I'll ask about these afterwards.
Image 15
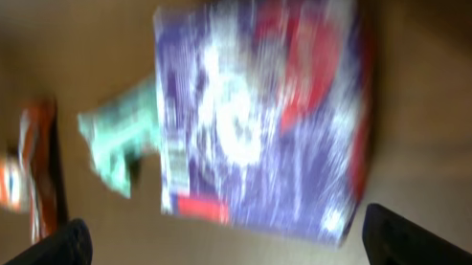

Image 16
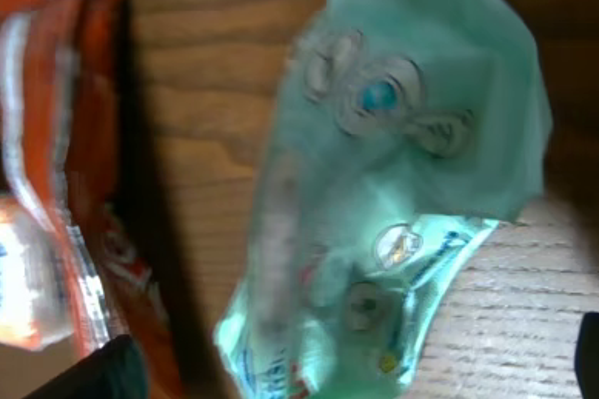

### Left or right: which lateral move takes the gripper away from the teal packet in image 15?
right

